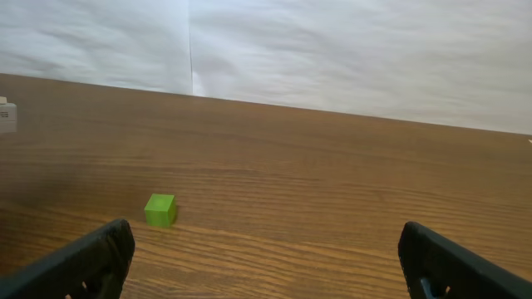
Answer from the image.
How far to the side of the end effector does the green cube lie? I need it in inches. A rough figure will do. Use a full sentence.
Seen from the wrist camera, the green cube is offset from the fingertips by 5 in to the left.
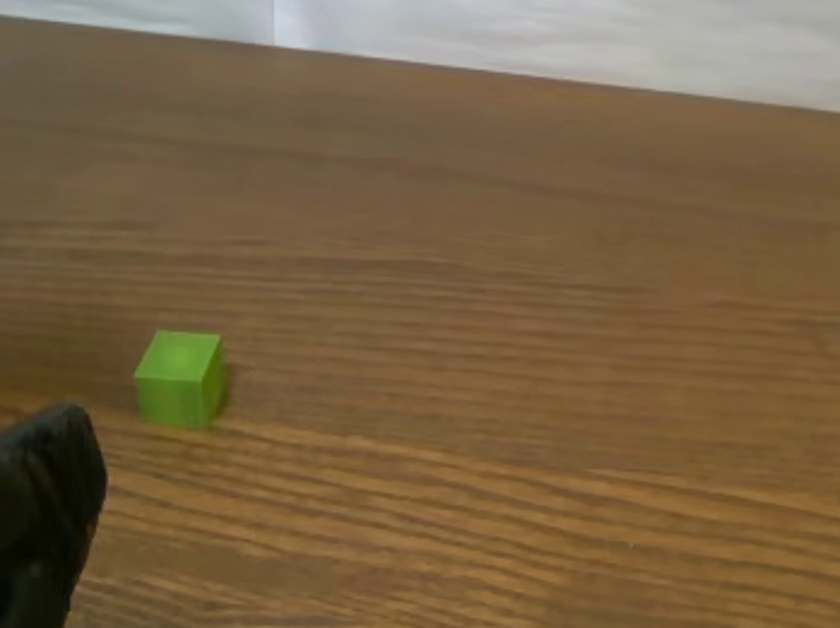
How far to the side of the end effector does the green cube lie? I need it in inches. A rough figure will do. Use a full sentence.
Seen from the wrist camera, the green cube is offset from the fingertips by 5 in to the left.
